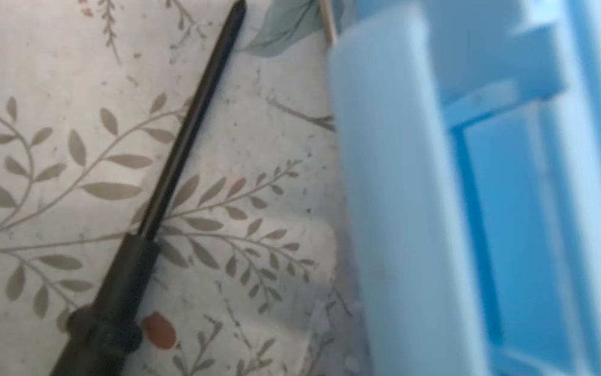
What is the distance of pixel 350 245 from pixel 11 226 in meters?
0.085

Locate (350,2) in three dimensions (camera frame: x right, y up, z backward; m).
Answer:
(0.015, 0.052, -0.121)

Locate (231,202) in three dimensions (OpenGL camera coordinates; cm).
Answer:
(-1.8, -0.4, -10.9)

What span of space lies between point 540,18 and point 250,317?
0.089 metres

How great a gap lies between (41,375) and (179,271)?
37 mm

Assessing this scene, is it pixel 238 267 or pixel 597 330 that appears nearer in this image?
pixel 597 330

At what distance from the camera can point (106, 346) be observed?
8.8 centimetres

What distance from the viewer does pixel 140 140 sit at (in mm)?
105

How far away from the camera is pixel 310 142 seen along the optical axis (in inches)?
4.54

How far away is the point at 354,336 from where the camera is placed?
0.113 metres

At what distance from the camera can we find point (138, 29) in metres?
0.108

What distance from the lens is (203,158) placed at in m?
0.109

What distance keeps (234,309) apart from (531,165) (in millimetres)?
80

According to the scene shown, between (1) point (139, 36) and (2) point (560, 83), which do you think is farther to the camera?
(1) point (139, 36)

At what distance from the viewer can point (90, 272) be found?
10.0 cm

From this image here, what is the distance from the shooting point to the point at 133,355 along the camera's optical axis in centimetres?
10.1

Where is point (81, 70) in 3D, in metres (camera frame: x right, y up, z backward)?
(-0.056, 0.028, -0.104)

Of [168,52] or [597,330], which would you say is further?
[168,52]

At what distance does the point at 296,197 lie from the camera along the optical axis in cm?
11.3

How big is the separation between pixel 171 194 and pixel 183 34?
0.041 m

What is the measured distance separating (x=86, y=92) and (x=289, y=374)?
8.6 centimetres
